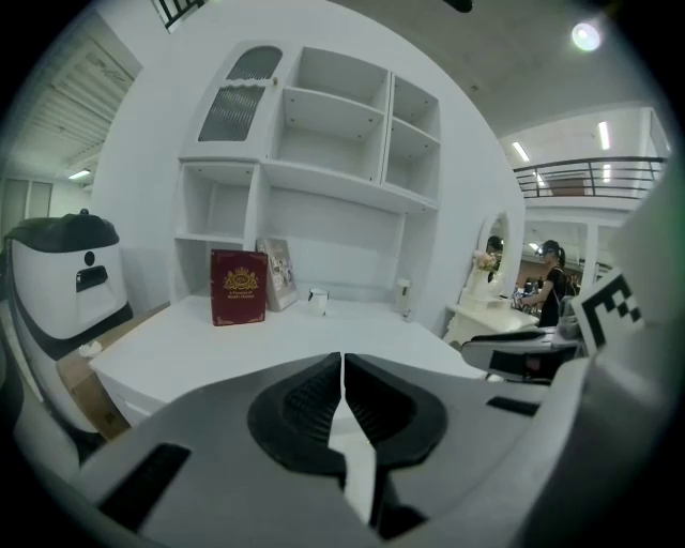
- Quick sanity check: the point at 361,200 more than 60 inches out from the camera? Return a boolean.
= False
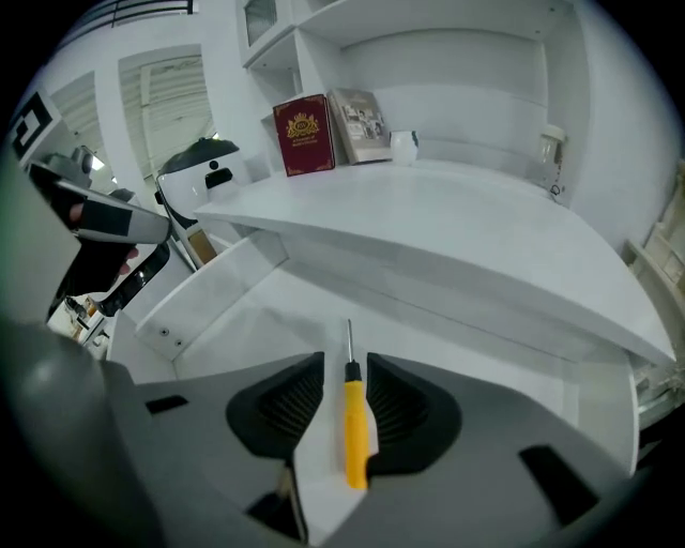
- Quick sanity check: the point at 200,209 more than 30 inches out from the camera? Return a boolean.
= False
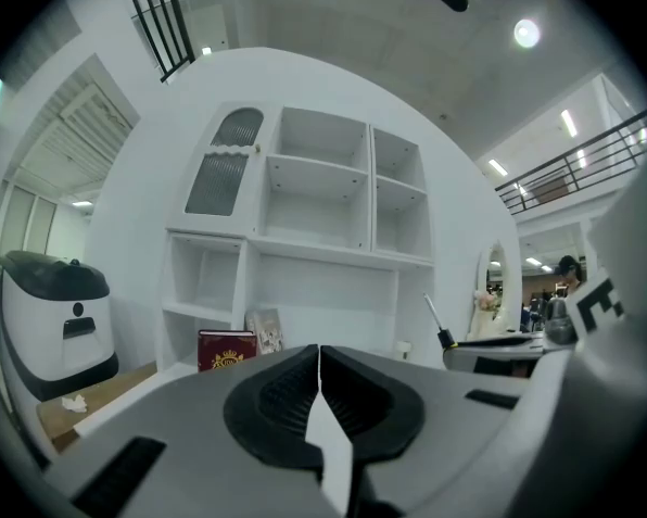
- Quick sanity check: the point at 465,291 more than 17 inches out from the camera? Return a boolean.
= True
